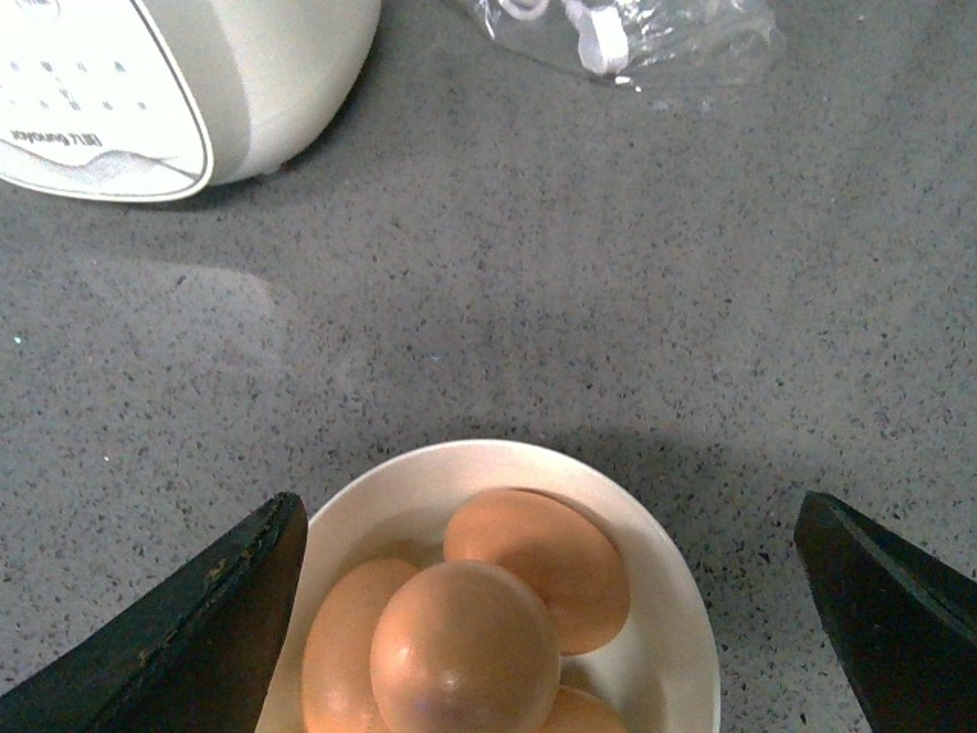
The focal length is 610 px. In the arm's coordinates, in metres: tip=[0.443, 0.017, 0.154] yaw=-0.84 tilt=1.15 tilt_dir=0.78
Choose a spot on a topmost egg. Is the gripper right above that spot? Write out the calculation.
Topmost egg: pixel (461, 649)
Spot straight below the gripper: (544, 588)
Error right in the picture ≈ -0.017 m
Error up in the picture ≈ -0.014 m
Picture right, in the arm's axes = (cos(yaw), sin(yaw)) = (cos(-0.84), sin(-0.84)) = (0.667, -0.745)
Picture up, in the arm's axes = (-sin(yaw), cos(yaw)) = (0.745, 0.667)
Move = error right * picture right + error up * picture up = -0.017 * (0.667, -0.745) + (-0.014) * (0.745, 0.667) = (-0.022, 0.003) m
Goal = tip + move = (0.443, 0.017) + (-0.022, 0.003) = (0.421, 0.020) m
Length of the move = sqrt((-0.022)^2 + 0.003^2) = 0.022 m
Lined up (within 0.02 m)? 0.022 >= 0.02, so no
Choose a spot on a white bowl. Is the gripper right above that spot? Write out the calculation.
White bowl: pixel (672, 581)
Spot straight below the gripper: (544, 588)
Error right in the picture ≈ 0.033 m
Error up in the picture ≈ 0.008 m
Picture right, in the arm's axes = (cos(yaw), sin(yaw)) = (cos(-0.84), sin(-0.84)) = (0.667, -0.745)
Picture up, in the arm's axes = (-sin(yaw), cos(yaw)) = (0.745, 0.667)
Move = error right * picture right + error up * picture up = 0.033 * (0.667, -0.745) + 0.008 * (0.745, 0.667) = (0.028, -0.019) m
Goal = tip + move = (0.443, 0.017) + (0.028, -0.019) = (0.471, -0.002) m
Length of the move = sqrt(0.028^2 + (-0.019)^2) = 0.034 m
Lined up (within 0.02 m)? 0.034 >= 0.02, so no
